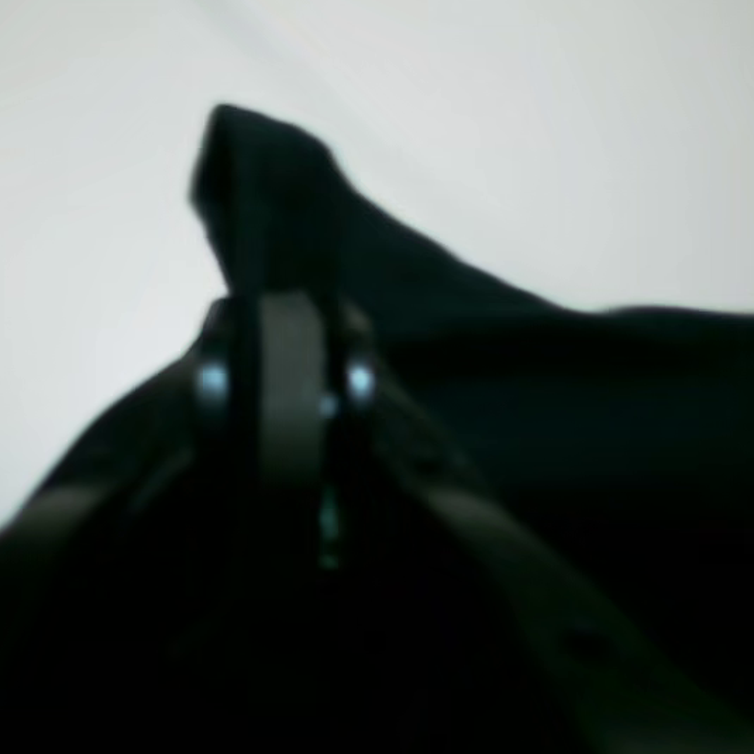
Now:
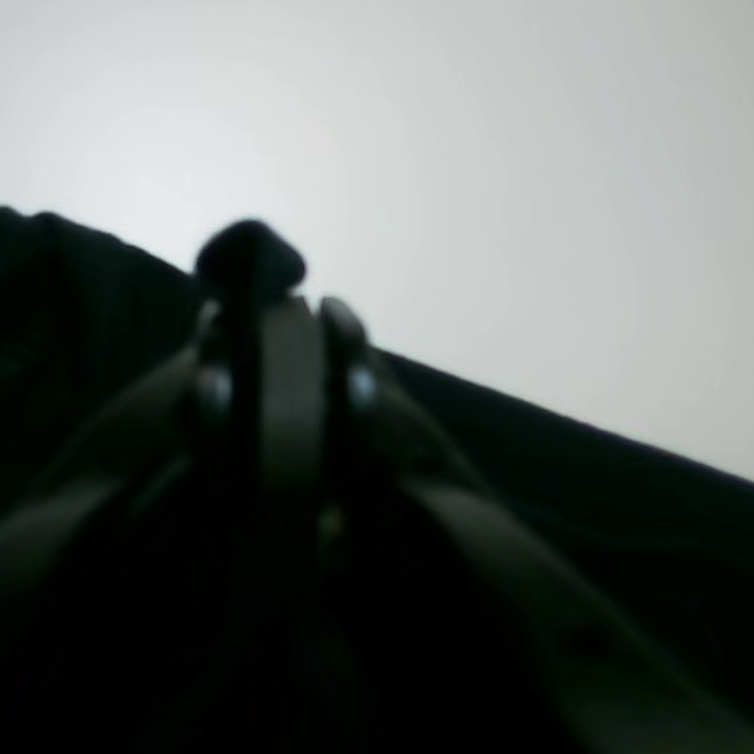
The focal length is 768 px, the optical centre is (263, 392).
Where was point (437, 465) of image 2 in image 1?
on the gripper
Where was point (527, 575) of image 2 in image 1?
on the gripper
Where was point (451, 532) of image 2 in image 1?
on the gripper
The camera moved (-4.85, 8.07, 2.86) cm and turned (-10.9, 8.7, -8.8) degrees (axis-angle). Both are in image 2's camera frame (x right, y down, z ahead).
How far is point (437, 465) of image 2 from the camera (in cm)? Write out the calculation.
Match in image 1: it moves with the camera, so can't triangulate
Depth by eye ≈ 8.9 cm
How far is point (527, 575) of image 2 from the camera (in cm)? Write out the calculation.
Match in image 1: it moves with the camera, so can't triangulate
Depth by eye ≈ 7.1 cm
